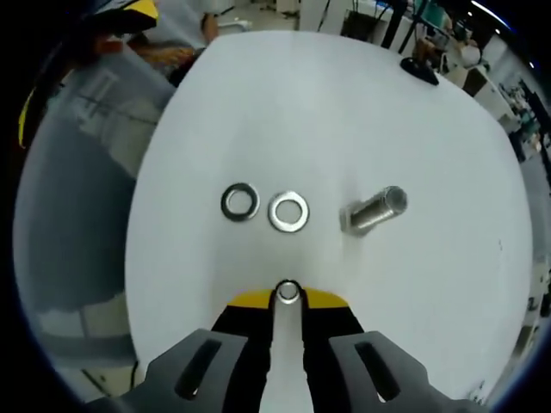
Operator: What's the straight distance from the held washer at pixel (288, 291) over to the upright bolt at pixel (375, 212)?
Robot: Approximately 89 millimeters
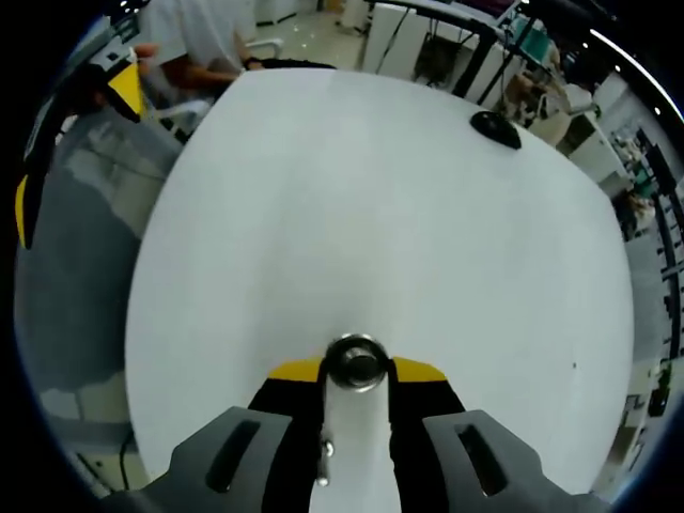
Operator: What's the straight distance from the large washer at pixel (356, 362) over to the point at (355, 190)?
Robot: Approximately 156 millimeters
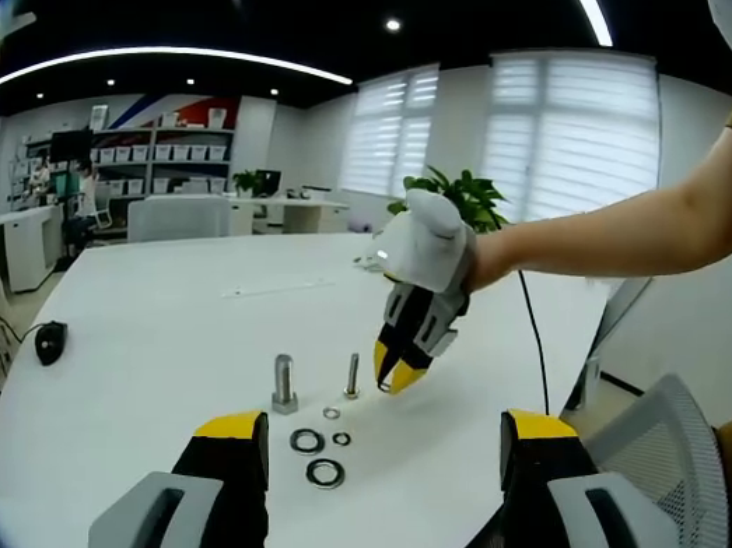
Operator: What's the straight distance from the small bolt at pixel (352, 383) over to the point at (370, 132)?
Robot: Approximately 3567 millimeters
